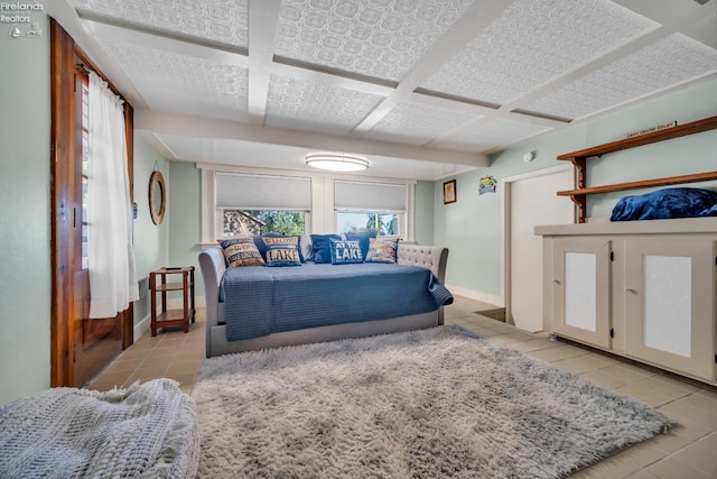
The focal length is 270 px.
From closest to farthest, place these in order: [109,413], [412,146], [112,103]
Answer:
[109,413] → [112,103] → [412,146]

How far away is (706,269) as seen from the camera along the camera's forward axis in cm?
173

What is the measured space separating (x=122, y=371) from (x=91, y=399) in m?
1.25

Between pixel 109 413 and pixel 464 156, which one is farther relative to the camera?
pixel 464 156

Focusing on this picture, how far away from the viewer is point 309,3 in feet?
4.81

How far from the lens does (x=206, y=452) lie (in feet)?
3.91

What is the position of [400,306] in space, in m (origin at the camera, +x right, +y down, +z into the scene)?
(0.42, 0.68, 2.76)

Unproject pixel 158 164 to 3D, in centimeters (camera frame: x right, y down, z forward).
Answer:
(-254, -95, 348)

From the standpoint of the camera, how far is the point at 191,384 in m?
1.82

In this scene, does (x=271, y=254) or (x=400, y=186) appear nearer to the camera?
(x=271, y=254)

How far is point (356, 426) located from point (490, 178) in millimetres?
3943

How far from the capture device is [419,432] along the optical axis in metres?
1.33

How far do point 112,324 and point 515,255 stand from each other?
4594mm

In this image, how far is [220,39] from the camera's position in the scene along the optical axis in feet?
5.73

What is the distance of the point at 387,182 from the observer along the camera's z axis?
515 centimetres

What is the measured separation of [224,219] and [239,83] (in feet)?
8.11

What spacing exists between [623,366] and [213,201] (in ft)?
16.0

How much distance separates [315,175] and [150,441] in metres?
4.15

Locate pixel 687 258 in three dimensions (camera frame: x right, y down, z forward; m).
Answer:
(2.17, 0.13, 1.81)

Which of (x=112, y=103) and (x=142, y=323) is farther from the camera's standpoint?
(x=142, y=323)

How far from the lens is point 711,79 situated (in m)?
2.11

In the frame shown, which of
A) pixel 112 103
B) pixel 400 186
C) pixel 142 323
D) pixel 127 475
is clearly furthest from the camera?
pixel 400 186

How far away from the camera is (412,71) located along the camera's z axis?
6.76ft
